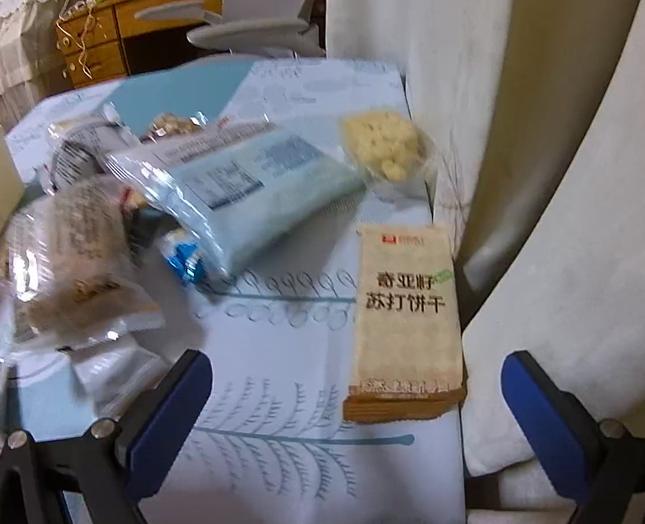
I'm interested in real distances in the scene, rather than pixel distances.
distance from the spot at (292,303) to the spot at (342,34)? Round it. Write numbers in words.
Answer:
Forty-five centimetres.
distance from the spot at (170,77) to the spot at (512,368)? Round it. Write numbers in words.
Answer:
Fifty-four centimetres.
distance from the spot at (373,366) to the spot at (465,452)? Round it. Write numbers in words.
Answer:
Seven centimetres.
Camera distance of the spot at (512,368)? Round it. Write numbers in words.
Answer:
Ten centimetres.
How much distance separates the camera from the spot at (292,303)? Round it. Write numbers in words.
Answer:
Twenty-one centimetres.
How much larger is the depth of the spot at (170,77) than that of the spot at (341,494)? Round it. Write numbers in words.
Answer:
Twenty-nine centimetres.
